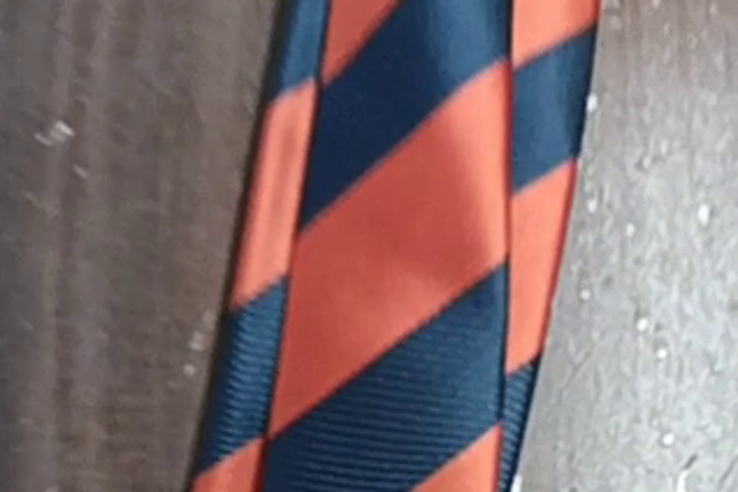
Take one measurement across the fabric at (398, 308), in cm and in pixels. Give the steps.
True size ≈ 5.1 cm
Edges: (235, 277), (545, 337)
Size in the image = √((545 - 235)² + (337 - 277)²) = 316 px
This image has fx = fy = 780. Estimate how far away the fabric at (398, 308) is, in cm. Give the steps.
Depth = focal length · true size / size in the image = 780 · 5.1 / 316 = 12.6 cm
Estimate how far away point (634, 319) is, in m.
0.130
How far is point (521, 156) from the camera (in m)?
0.122
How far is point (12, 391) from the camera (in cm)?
12.3
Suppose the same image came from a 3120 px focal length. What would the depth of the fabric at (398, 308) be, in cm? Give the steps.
Depth = focal length · true size / size in the image = 3120 · 5.1 / 316 = 50.4 cm
